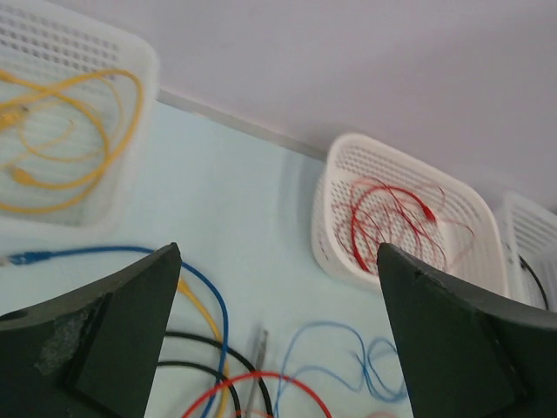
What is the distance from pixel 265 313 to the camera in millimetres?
443

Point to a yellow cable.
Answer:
[104, 138]

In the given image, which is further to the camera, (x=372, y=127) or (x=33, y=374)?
(x=372, y=127)

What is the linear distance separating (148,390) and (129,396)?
0.016m

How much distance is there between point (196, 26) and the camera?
43.2 cm

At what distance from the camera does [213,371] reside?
0.370 metres

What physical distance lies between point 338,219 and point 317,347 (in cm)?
20.2

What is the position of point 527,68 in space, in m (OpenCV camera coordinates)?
(0.326, -0.189, 0.445)

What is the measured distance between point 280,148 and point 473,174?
385 mm

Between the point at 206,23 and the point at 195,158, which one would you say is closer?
the point at 206,23

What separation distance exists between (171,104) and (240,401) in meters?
0.421

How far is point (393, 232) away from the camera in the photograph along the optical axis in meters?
0.599

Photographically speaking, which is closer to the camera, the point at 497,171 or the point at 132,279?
the point at 132,279

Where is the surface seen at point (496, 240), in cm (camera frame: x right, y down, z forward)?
(37.8, 5.1, 59.2)

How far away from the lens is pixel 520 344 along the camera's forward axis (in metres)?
0.061

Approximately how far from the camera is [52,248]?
0.367 metres

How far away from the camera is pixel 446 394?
0.089 meters

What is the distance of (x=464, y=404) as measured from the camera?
8.1cm
